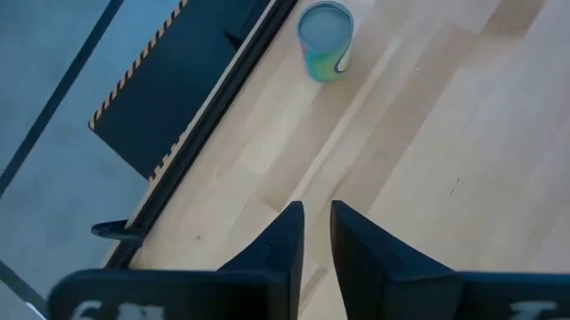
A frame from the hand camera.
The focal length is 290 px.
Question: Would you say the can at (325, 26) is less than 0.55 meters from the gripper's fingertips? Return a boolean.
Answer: true

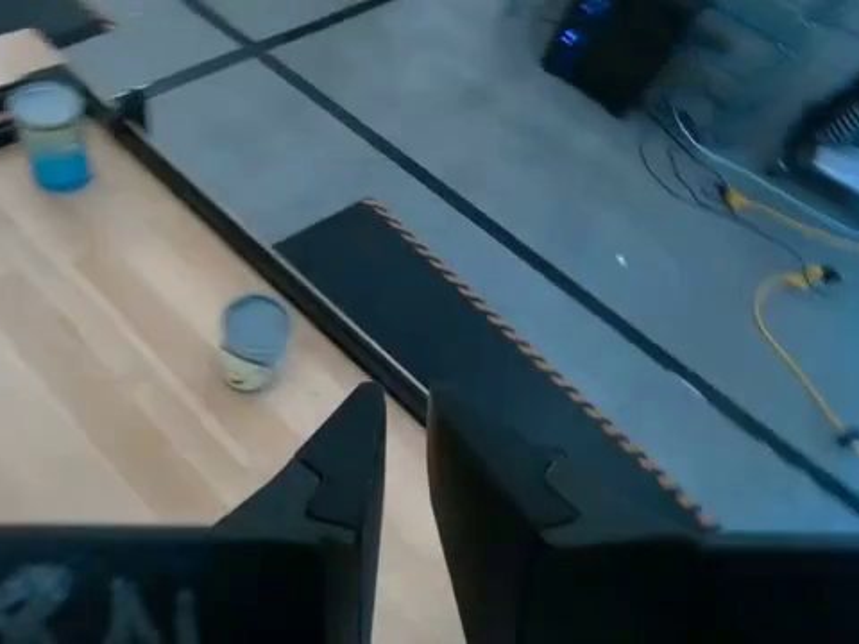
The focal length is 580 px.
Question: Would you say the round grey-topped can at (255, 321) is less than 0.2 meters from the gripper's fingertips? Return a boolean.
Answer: false

